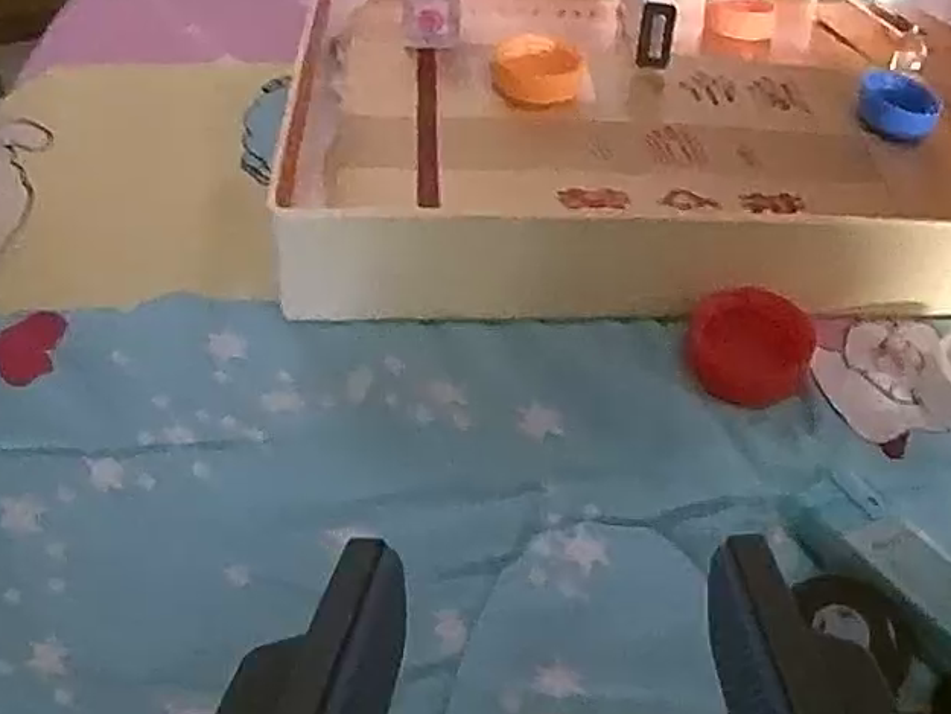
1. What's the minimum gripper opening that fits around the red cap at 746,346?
30 millimeters.
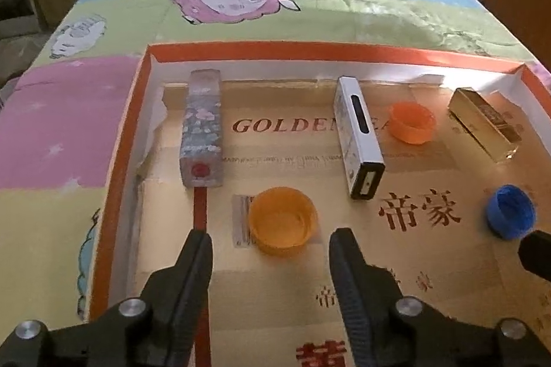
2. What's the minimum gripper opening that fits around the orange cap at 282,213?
30 millimeters.
